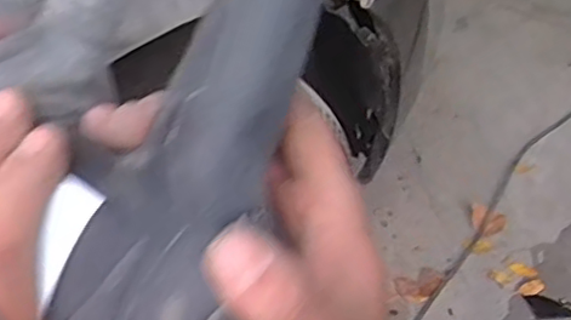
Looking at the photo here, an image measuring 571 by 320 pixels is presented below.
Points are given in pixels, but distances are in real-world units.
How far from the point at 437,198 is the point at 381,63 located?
1.573ft

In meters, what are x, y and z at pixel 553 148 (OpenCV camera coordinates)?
(0.494, -0.021, 1.263)

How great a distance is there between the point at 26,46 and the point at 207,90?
0.087 m

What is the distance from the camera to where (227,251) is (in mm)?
222

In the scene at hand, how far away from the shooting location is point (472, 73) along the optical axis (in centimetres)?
121.5

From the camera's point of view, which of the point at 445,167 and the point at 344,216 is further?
the point at 445,167

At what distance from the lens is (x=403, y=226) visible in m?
1.084

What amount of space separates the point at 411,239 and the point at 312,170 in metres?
0.826

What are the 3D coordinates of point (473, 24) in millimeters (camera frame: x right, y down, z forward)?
(342, -245, 1259)

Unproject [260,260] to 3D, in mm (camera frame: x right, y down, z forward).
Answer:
(-8, 32, 223)

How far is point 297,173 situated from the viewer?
278 millimetres

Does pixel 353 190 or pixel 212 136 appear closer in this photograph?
pixel 212 136

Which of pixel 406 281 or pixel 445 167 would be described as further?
pixel 445 167

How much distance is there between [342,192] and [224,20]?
80mm

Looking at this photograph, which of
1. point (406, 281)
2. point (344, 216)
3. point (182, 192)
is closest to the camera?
point (182, 192)

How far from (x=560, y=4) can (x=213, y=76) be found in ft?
3.991

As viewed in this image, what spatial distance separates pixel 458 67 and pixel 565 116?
214 millimetres

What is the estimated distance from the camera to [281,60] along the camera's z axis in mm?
250

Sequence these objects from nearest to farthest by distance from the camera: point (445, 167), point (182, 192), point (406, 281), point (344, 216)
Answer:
point (182, 192) < point (344, 216) < point (406, 281) < point (445, 167)

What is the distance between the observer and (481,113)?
1.184 metres

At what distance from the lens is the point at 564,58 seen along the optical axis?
127.8cm

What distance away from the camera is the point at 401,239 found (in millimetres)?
1072

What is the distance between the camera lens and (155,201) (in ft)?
0.809
